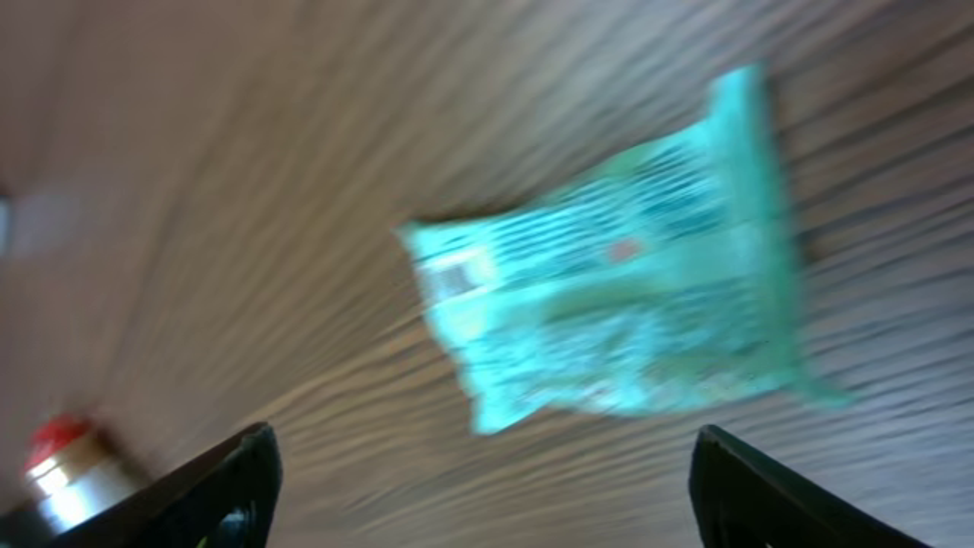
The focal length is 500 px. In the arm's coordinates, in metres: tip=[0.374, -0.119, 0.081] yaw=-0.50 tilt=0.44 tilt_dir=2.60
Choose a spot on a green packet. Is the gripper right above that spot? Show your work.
Green packet: pixel (611, 296)
Where the gripper would land: (590, 285)
Offset right in the picture ≈ 0.007 m
Offset up in the picture ≈ -0.002 m
Picture right, in the arm's axes = (cos(yaw), sin(yaw)) = (cos(-0.50), sin(-0.50)) = (0.878, -0.479)
Picture up, in the arm's axes = (-sin(yaw), cos(yaw)) = (0.479, 0.878)
Move = offset right × picture right + offset up × picture up = 0.007 × (0.878, -0.479) + (-0.002) × (0.479, 0.878) = (0.005, -0.005) m
Goal = tip + move = (0.374, -0.119) + (0.005, -0.005) = (0.379, -0.124) m
Distance to move = √(0.005² + (-0.005)²) = 0.007 m
Lined up (within 0.02 m)? 0.007 < 0.02, so yes
